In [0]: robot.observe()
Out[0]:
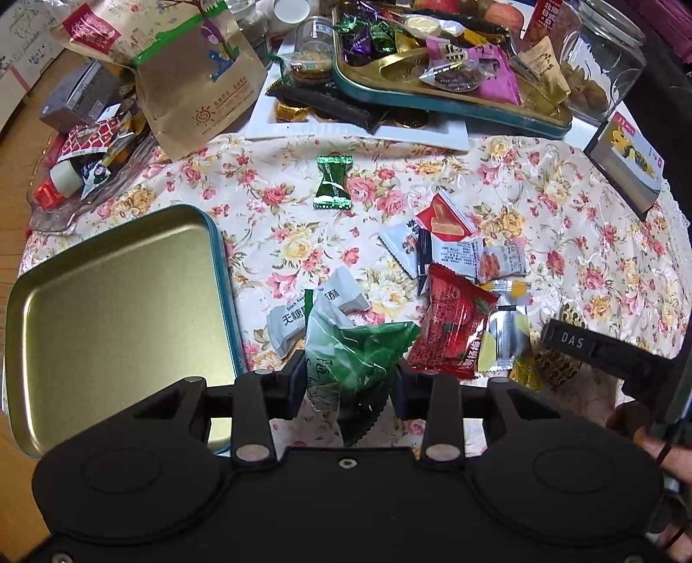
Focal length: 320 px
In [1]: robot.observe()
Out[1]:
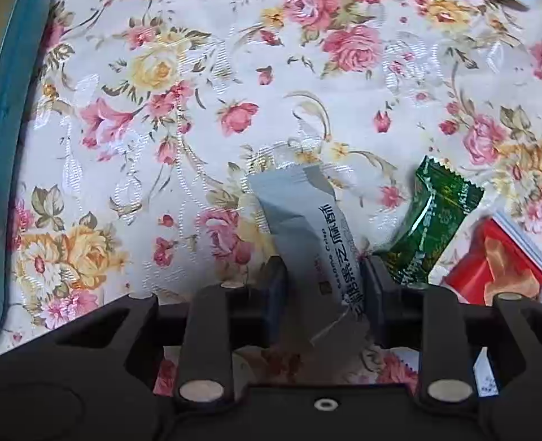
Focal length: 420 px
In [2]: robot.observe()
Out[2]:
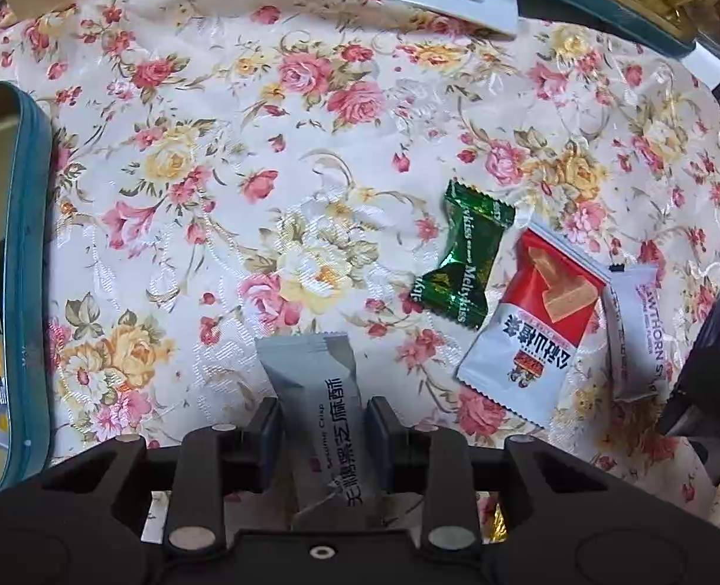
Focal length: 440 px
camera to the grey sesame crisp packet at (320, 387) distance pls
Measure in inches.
5.3 in.

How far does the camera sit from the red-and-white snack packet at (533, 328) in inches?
6.6 in.

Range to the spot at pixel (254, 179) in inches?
7.1 in.

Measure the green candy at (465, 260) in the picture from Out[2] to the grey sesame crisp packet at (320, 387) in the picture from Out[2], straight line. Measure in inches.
3.0 in.

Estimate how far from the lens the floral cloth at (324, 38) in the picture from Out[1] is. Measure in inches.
7.0 in.

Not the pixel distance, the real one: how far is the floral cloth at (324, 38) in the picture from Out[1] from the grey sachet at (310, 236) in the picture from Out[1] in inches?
3.6 in.

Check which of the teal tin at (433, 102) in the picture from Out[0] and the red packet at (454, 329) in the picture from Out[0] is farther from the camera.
The teal tin.

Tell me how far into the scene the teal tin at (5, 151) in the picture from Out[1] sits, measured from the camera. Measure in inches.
6.2 in.

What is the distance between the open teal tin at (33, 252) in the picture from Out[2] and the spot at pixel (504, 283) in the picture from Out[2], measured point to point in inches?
7.9 in.

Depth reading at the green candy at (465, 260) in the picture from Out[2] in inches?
6.6 in.

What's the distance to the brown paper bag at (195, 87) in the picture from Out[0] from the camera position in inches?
9.9 in.

